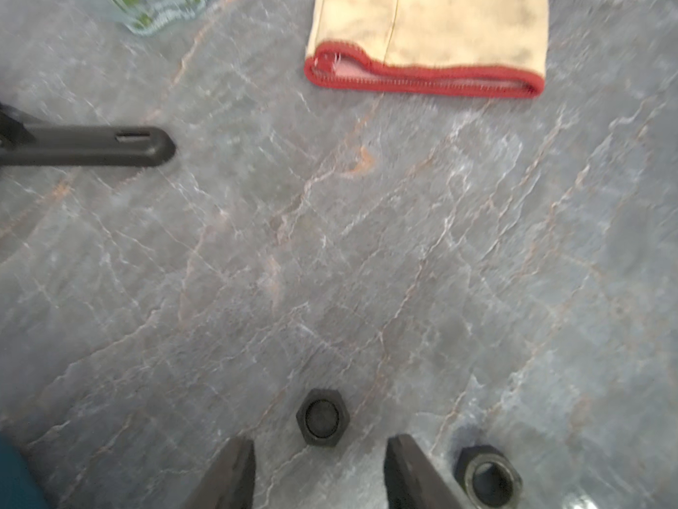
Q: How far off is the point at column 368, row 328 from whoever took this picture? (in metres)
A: 0.160 m.
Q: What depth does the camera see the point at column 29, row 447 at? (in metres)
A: 0.150 m.
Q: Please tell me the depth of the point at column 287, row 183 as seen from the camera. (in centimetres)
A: 18.3 cm.
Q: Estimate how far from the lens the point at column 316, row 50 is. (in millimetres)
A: 185 mm.
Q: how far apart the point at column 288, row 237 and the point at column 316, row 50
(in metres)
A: 0.098 m.
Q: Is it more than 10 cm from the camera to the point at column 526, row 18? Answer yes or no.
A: Yes.
